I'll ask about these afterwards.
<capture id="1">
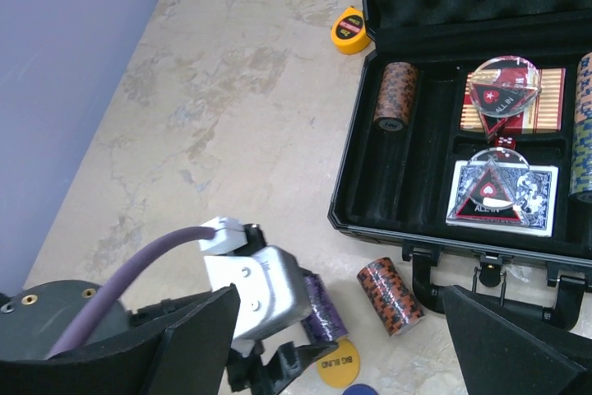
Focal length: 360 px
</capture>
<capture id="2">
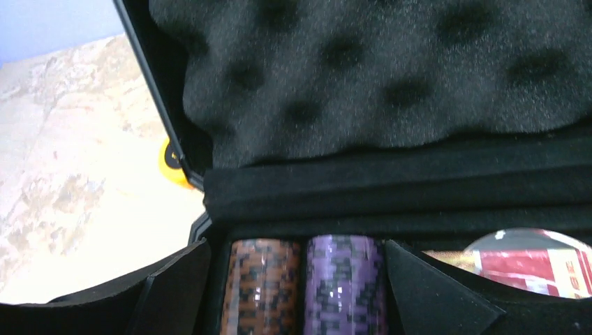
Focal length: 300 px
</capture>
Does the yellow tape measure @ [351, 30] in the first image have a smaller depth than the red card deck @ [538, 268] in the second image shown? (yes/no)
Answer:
No
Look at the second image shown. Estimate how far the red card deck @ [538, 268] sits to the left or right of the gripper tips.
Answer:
Right by 9.9 cm
